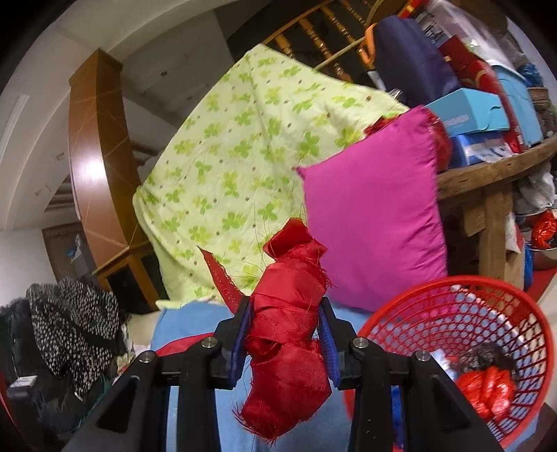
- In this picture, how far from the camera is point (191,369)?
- Somewhere near 2.4 inches.
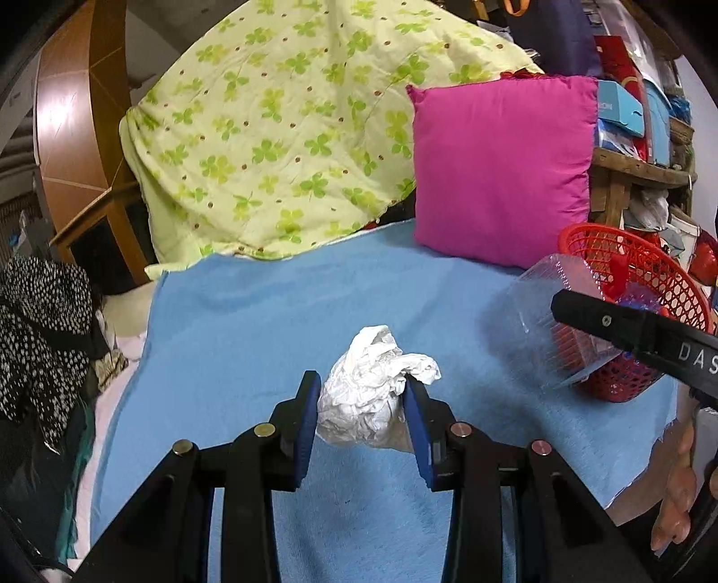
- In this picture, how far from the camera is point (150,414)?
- Somewhere near 13.6 inches.
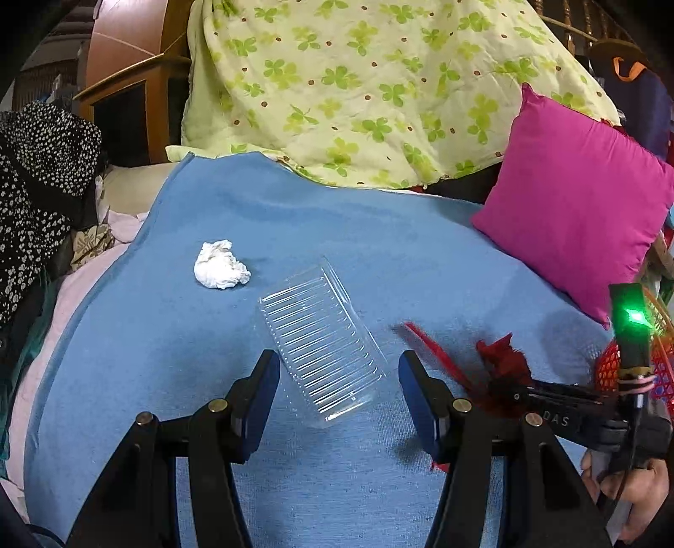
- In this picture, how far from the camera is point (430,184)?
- Somewhere near 30.2 inches.
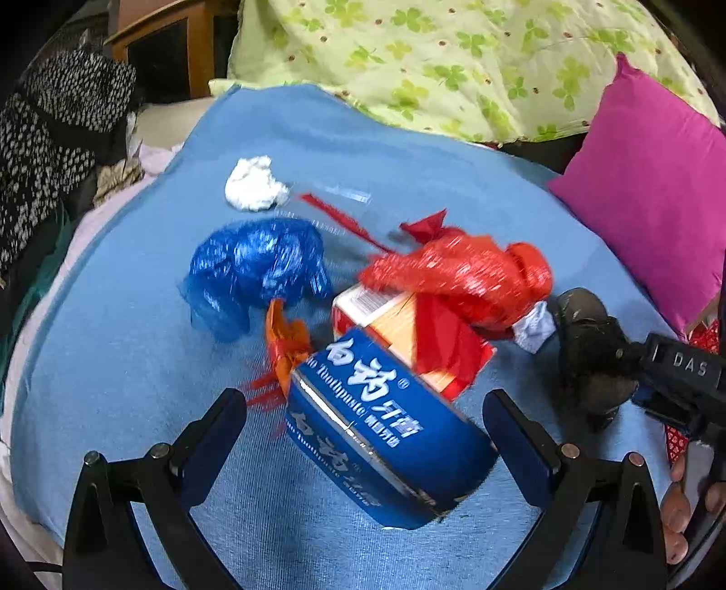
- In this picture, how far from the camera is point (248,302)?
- Somewhere near 6.8 inches.
